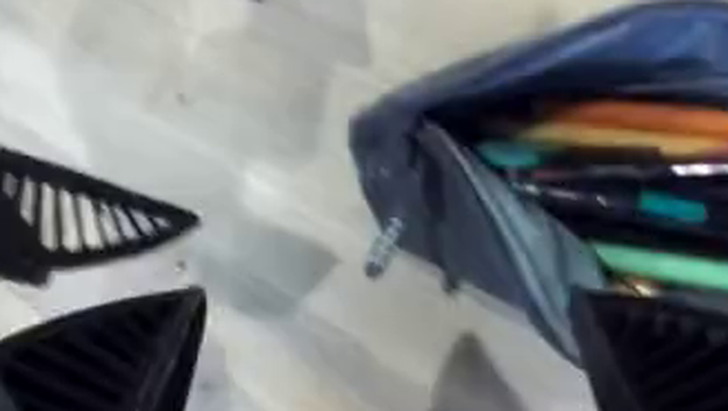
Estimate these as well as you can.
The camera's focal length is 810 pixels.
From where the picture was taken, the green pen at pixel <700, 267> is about 29.7 centimeters away.
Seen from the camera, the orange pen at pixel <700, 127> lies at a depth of 30.1 centimeters.
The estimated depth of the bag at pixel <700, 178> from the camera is 29.3 centimeters.
